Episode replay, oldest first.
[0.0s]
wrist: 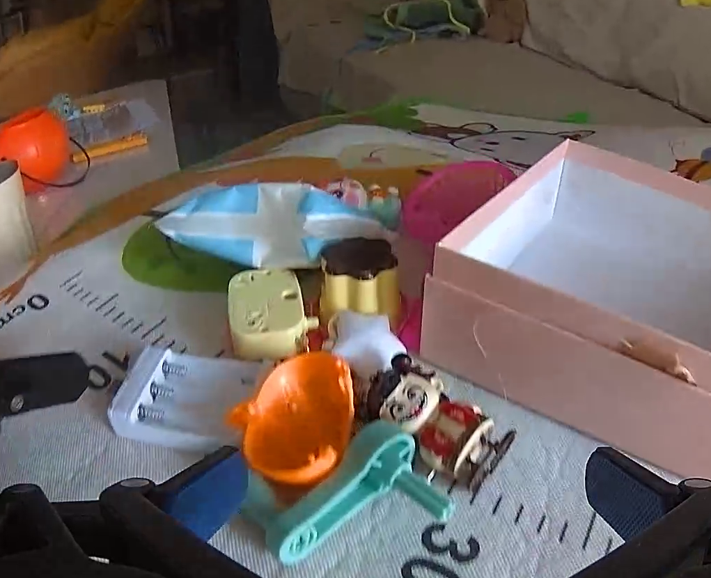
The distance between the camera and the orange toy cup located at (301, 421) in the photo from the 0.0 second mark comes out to 205 millimetres.
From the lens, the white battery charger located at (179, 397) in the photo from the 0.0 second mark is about 236 millimetres away.
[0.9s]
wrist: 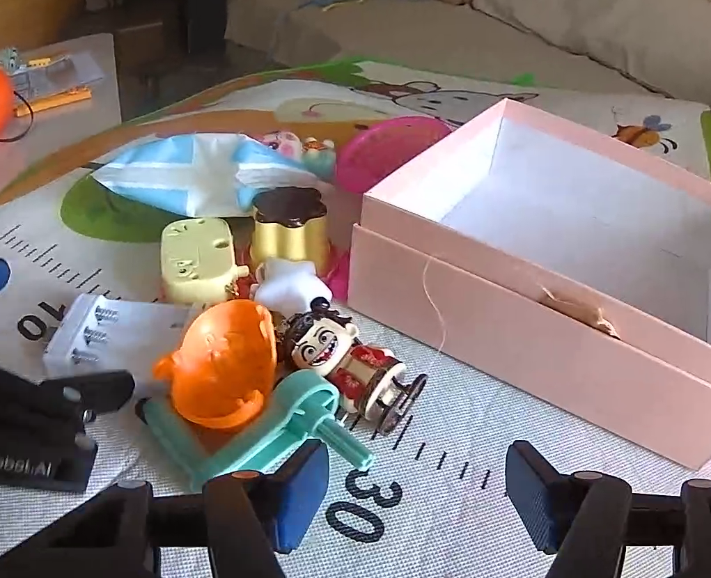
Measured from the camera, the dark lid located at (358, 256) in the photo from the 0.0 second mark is 266 millimetres away.
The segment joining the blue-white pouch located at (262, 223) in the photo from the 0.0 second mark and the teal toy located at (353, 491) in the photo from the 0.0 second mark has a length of 159 millimetres.
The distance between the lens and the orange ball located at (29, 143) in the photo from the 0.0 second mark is 696 millimetres.
